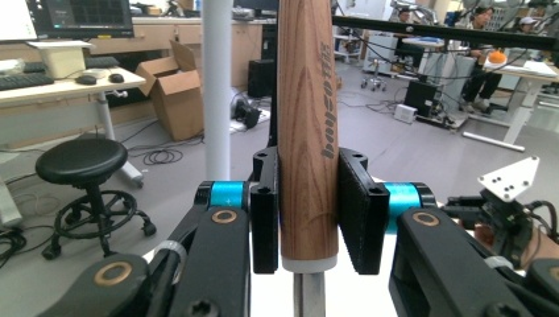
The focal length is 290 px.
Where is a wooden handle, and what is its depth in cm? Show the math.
Position in the image: (307, 108)
Endpoints: (278, 136), (336, 136)
Size in pixels = 336 − 278 = 58 px
Real size ≈ 2.0 cm
Distance from the camera = focal length × real size ÷ size in pixels = 290 × 2.0 ÷ 58 = 10.0 cm
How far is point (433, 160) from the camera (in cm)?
233.1
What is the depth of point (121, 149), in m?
1.202
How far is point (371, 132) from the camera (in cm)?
273.7
